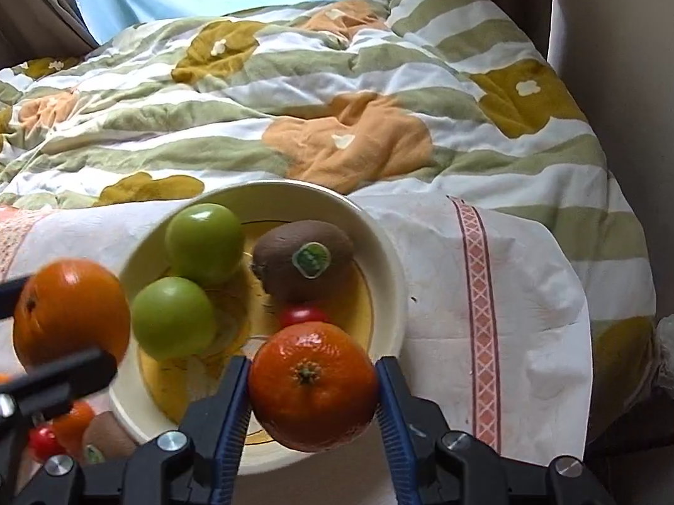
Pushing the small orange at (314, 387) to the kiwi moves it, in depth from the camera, farther
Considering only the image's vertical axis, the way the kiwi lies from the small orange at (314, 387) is up.
